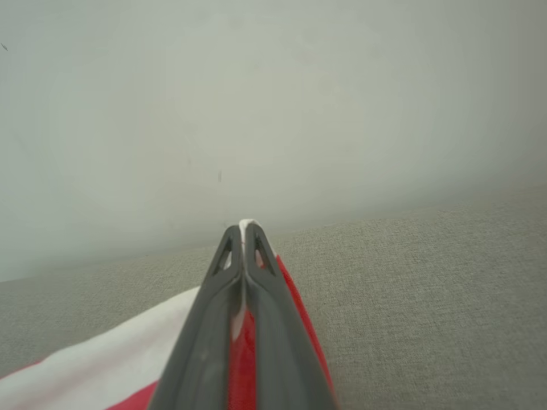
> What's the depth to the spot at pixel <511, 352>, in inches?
Its depth is about 6.6 in.
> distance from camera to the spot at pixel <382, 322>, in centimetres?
It's roughly 20.1 cm from the lens.
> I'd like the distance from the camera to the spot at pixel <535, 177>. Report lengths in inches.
14.7 in from the camera.
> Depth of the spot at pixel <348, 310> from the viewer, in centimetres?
Around 21.4 cm.
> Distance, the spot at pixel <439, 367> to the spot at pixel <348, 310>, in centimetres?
About 6.3 cm apart.
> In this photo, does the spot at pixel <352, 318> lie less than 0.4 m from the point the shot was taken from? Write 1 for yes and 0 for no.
1
